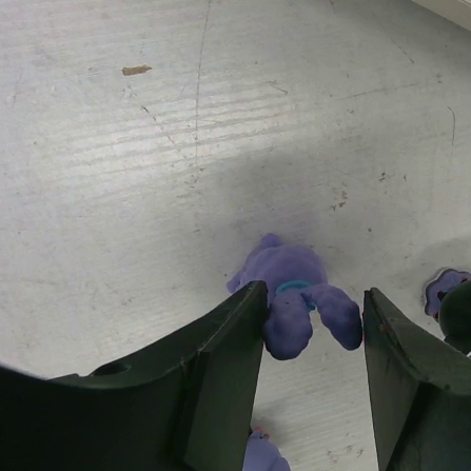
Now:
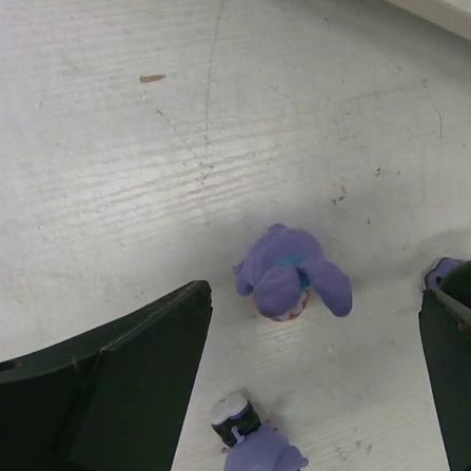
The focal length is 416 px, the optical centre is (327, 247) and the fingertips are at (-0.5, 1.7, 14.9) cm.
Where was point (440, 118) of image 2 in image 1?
[454, 118]
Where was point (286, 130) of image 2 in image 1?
[283, 129]
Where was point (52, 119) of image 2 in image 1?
[26, 115]
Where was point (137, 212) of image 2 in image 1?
[123, 217]
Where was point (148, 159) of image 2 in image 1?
[133, 160]
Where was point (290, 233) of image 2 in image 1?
[290, 250]
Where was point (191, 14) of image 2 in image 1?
out of view
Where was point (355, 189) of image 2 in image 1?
[357, 194]
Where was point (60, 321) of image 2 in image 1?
[46, 328]
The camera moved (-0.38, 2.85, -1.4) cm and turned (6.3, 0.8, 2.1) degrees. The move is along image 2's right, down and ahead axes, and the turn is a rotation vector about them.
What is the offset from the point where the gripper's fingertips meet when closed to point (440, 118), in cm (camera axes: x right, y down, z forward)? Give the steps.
In image 1: (454, 118)
Lens distortion: small
With the camera's turn undone = (454, 118) rotated by (-6.3, -0.8, -2.1) degrees = (440, 163)
Disparity in y = 163 - 118 = 45 px
Pixels from centre = 163 - 247 = -84 px
Depth = (focal length * move down - pixels from centre * move ahead) / disparity = (416 * 2.85 - (-84) * (-1.4)) / 45 = (1185.6 - 117.6) / 45 = 1068 / 45 = 23.7 cm
Right of the camera = (x - centre x) * depth / focal length = (440 - 327) * 23.7 / 416 = 6.4 cm
Down from the camera = (y - centre y) * depth / focal length = (118 - 247) * 23.7 / 416 = -7.3 cm
From the fingertips = (right, down, depth) - fingertips = (6.4, -7.3, 23.7) - (-0.5, 1.7, 14.9) = (6.9, -9.0, 8.8) cm
If I closed now, would that point be between the fingertips? no
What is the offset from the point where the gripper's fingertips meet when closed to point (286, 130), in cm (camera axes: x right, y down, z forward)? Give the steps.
In image 1: (283, 129)
Lens distortion: small
With the camera's turn undone = (283, 129) rotated by (-6.3, -0.8, -2.1) degrees = (275, 179)
Disparity in y = 179 - 130 = 49 px
Pixels from centre = 179 - 247 = -68 px
Depth = (focal length * move down - pixels from centre * move ahead) / disparity = (416 * 2.85 - (-68) * (-1.4)) / 49 = (1185.6 - 95.2) / 49 = 1090.4 / 49 = 22.3 cm
Right of the camera = (x - centre x) * depth / focal length = (286 - 327) * 22.3 / 416 = -2.2 cm
Down from the camera = (y - centre y) * depth / focal length = (130 - 247) * 22.3 / 416 = -6.3 cm
From the fingertips = (right, down, depth) - fingertips = (-2.2, -6.3, 22.3) - (-0.5, 1.7, 14.9) = (-1.7, -8.0, 7.4) cm
If I closed now, would that point be between the fingertips? no
